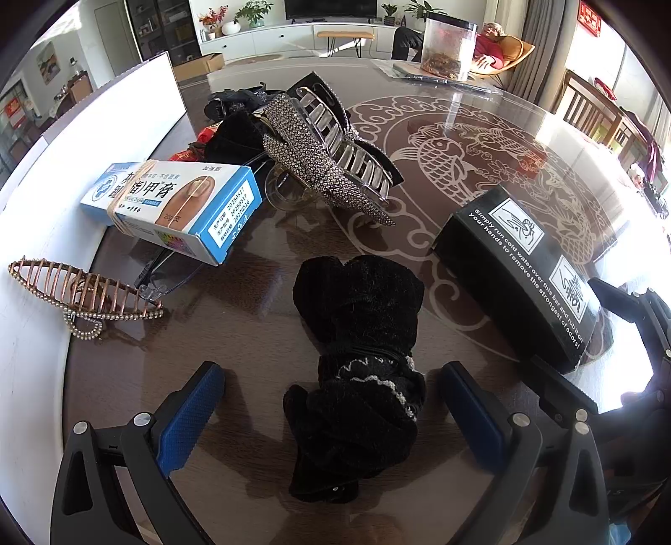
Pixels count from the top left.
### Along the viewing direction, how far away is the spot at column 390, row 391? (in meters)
0.074 m.

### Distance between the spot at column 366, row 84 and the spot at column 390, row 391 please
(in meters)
0.358 m.

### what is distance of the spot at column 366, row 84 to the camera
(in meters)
0.260 m.

